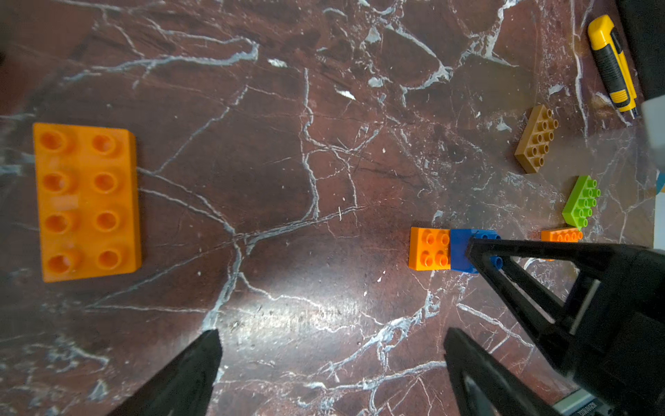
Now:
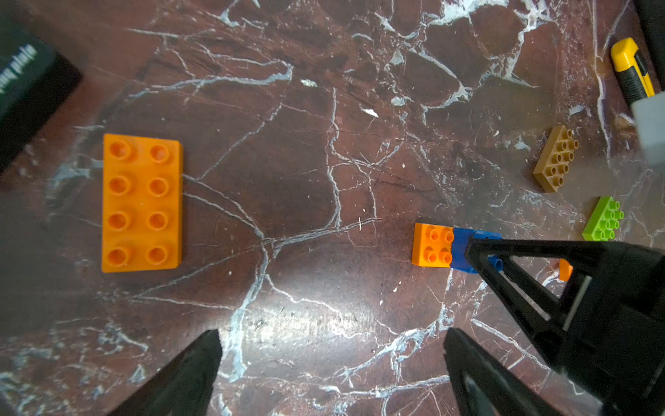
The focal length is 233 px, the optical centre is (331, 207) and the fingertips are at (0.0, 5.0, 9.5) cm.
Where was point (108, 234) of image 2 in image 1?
[47, 239]
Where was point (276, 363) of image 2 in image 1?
[256, 364]
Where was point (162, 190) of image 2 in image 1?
[111, 186]
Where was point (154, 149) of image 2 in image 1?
[97, 140]
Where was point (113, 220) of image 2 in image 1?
[51, 222]
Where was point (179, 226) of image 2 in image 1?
[135, 225]
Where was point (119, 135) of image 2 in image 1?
[52, 124]
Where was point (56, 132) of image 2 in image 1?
out of view
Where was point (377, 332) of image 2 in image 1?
[362, 324]
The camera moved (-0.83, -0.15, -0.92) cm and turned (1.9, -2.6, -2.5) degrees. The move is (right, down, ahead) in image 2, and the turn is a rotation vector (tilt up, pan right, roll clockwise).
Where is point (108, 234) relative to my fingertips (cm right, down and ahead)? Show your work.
In image 1: (47, 239)
Lens distortion: small
With the camera's turn undone = (47, 239) rotated by (-1.9, 2.6, 2.5) degrees = (70, 233)
Parallax in x = 70 - 108 = -38 px
Pixels from centre = 70 - 331 = -261 px
Depth = (focal length × move right - pixels from centre × move ahead) / parallax = (233 × (-0.83) - (-261) × (-0.92)) / (-38) = (-193.39 - 240.12) / (-38) = -433.51 / (-38) = 11.4 cm
Right of the camera = (x - centre x) × depth / focal length = (108 - 331) × 11.4 / 233 = -10.9 cm
Down from the camera = (y - centre y) × depth / focal length = (234 - 207) × 11.4 / 233 = 1.3 cm
From the fingertips = (right, down, depth) - fingertips = (-10.9, 1.3, 11.4) - (0.0, 5.0, 9.5) = (-10.9, -3.7, 1.9) cm
Is that point where the fingertips would close? no
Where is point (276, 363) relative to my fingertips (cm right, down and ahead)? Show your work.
In image 1: (256, 364)
Lens distortion: small
With the camera's turn undone = (256, 364) rotated by (-1.9, 2.6, 2.5) degrees = (259, 370)
Parallax in x = 259 - 276 = -17 px
Pixels from centre = 259 - 331 = -72 px
Depth = (focal length × move right - pixels from centre × move ahead) / parallax = (233 × (-0.83) - (-72) × (-0.92)) / (-17) = (-193.39 - 66.24) / (-17) = -259.63 / (-17) = 15.3 cm
Right of the camera ≈ -3.6 cm
Down from the camera ≈ 9.6 cm
From the fingertips = (right, down, depth) - fingertips = (-3.6, 9.6, 15.3) - (0.0, 5.0, 9.5) = (-3.6, 4.6, 5.8) cm
Is that point where the fingertips would close? no
